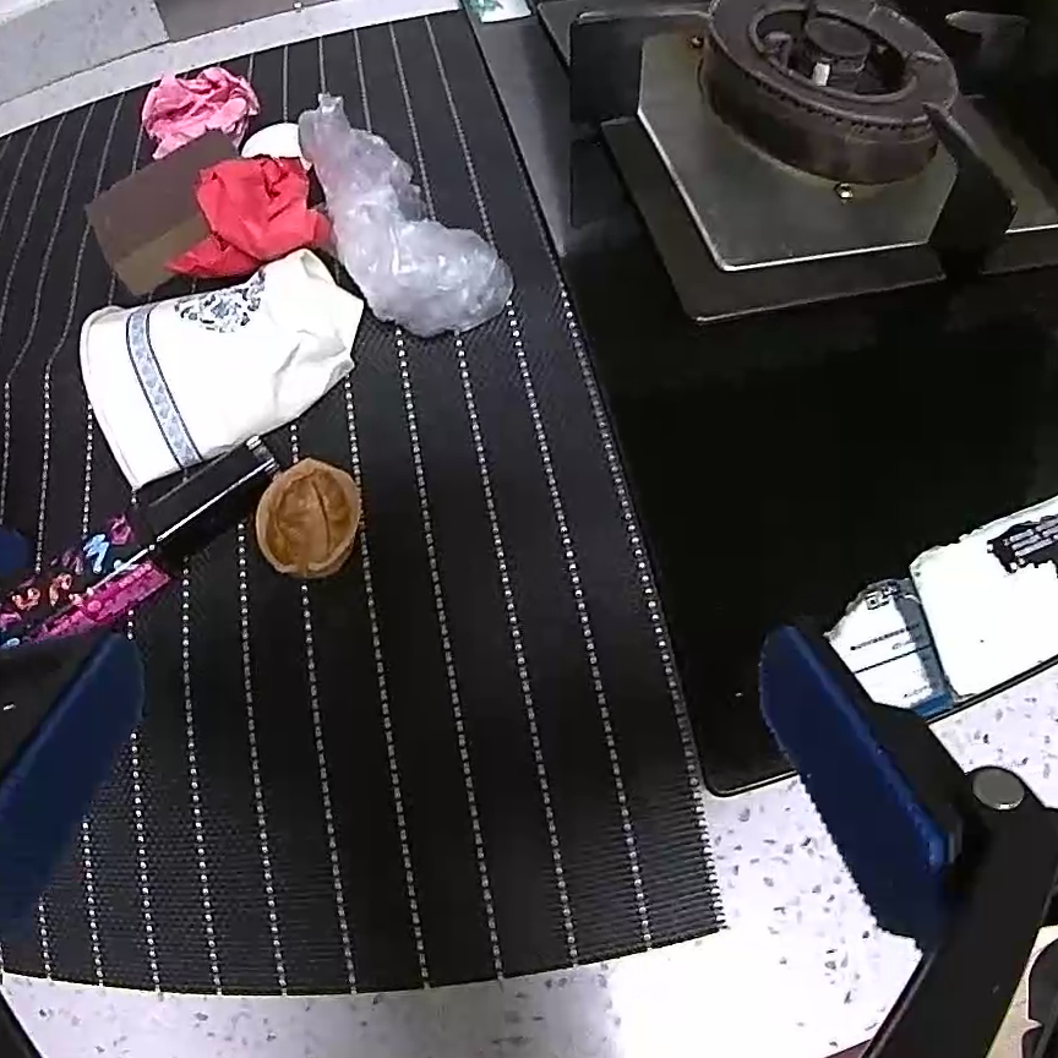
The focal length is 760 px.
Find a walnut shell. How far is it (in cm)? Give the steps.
Position in the image: (307, 516)
Edge pixels: (289, 575), (329, 462)
Size in the image = √((329 − 289)² + (575 − 462)²) = 120 px
Actual size ≈ 3.6 cm
Distance from the camera = focal length × actual size ÷ size in the image = 760 × 3.6 ÷ 120 = 22.8 cm
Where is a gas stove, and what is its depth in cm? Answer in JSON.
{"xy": [811, 118], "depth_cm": 25.4}
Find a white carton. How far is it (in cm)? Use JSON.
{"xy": [1020, 596], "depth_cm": 18.4}
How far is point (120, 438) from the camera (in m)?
0.236
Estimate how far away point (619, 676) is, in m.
0.201
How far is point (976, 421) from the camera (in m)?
0.217
